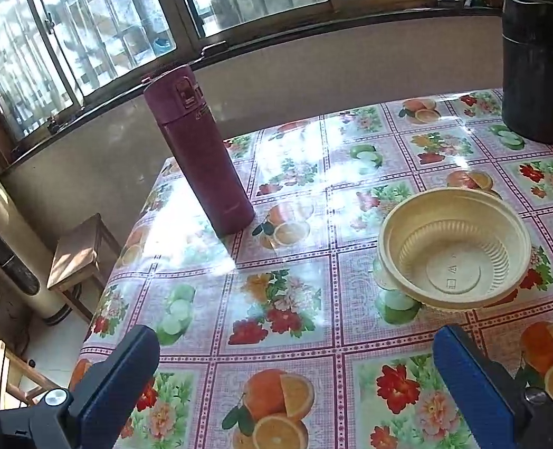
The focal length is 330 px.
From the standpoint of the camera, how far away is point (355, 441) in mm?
204

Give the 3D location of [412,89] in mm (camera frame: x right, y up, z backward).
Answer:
(530, 538, -1126)

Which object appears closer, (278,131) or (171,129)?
(171,129)

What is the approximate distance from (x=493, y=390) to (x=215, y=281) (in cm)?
34.7

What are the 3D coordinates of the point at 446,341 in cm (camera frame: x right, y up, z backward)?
(5.8, -4.0, -9.6)

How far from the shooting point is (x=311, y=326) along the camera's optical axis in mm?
296

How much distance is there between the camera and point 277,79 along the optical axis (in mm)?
1159

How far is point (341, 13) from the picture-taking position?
1067mm

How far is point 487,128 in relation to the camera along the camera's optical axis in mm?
447

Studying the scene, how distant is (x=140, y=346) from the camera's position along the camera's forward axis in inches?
3.79

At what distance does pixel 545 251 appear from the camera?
0.26m

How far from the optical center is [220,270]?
39.4cm

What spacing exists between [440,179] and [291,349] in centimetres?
29.1

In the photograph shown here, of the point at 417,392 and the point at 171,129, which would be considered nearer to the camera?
the point at 417,392

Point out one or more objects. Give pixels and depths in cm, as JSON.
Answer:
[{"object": "fruit-and-flower tablecloth", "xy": [291, 392], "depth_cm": 25.3}, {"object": "cream ribbed plastic bowl", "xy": [454, 250], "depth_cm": 30.1}, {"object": "stool", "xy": [82, 250], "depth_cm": 114.7}, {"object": "black cylindrical container", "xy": [541, 65], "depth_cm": 31.3}, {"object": "tall maroon flask", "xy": [198, 150], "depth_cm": 37.0}]

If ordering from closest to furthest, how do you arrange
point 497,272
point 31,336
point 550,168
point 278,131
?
point 497,272 → point 550,168 → point 278,131 → point 31,336

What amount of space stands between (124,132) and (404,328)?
1436 mm

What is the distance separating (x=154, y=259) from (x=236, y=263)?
137 mm
